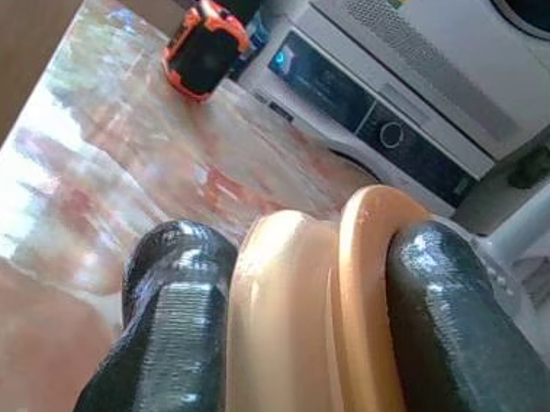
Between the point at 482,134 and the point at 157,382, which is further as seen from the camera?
the point at 482,134

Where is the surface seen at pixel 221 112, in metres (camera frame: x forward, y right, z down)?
(0.714, -0.065, -0.112)

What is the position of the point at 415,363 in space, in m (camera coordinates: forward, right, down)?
(0.070, 0.017, 0.019)

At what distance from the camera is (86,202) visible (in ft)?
1.216

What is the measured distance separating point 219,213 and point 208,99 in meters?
0.273

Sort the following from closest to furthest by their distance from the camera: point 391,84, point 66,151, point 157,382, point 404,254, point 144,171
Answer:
1. point 157,382
2. point 404,254
3. point 66,151
4. point 144,171
5. point 391,84

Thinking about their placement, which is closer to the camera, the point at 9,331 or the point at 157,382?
the point at 157,382

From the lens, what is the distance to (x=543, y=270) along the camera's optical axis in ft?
3.690

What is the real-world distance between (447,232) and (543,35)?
1.141 metres

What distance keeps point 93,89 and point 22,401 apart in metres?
0.341

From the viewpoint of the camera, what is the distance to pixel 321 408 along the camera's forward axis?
0.225ft

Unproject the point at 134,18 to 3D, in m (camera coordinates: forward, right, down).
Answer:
(0.772, -0.183, -0.243)

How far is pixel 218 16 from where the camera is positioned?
0.651m

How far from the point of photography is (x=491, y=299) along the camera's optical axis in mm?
74

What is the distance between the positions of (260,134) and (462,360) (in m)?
0.706

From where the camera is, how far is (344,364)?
0.232ft

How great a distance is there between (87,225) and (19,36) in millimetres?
797

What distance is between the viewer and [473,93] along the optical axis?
115.3cm

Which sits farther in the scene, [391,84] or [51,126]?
[391,84]

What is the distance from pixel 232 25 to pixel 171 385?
2.092ft

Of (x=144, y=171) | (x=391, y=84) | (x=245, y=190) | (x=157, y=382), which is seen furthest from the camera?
(x=391, y=84)

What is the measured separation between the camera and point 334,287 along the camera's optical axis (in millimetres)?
80

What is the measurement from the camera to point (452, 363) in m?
0.064
